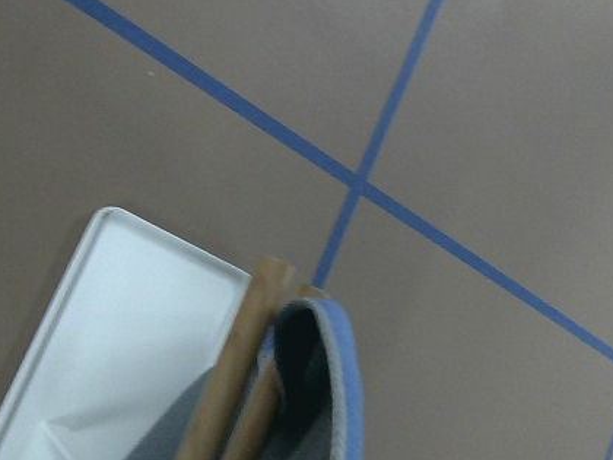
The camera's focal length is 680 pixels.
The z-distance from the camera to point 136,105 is 33 centimeters.
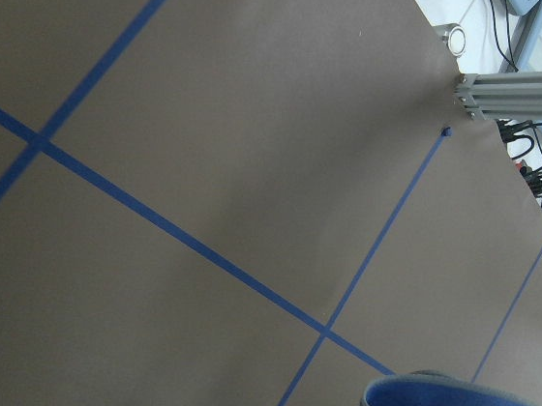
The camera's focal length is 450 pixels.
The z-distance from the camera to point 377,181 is 58 centimeters.
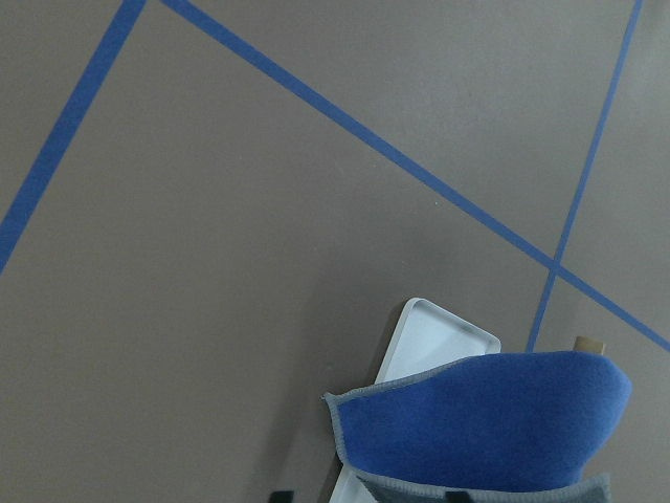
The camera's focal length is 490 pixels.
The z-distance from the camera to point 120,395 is 27 centimeters.
